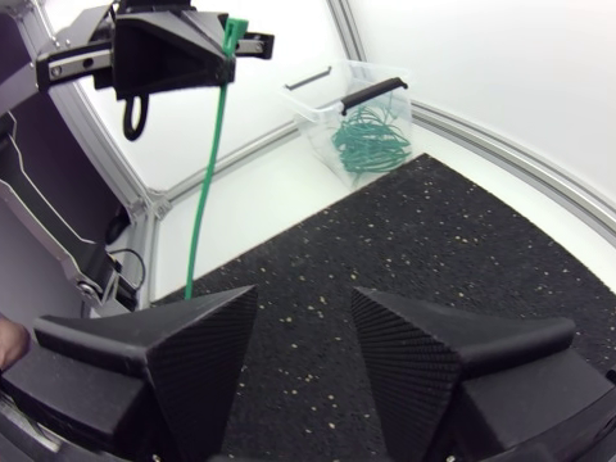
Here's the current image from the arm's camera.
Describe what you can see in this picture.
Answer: Two black gripper fingers are in front of a speckled black surface inside a white-walled enclosure, with a clear bin of green strands at the back and another black gripper holding a green zip tie or cord at the upper left.
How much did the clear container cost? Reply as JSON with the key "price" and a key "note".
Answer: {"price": null, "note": "I can't tell the price from the photo."}
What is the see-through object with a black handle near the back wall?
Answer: It is a clear plastic container.
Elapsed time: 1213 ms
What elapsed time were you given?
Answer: 1213 ms
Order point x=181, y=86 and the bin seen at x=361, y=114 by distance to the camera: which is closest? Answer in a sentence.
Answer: It looks like point x=181, y=86 is nearer.
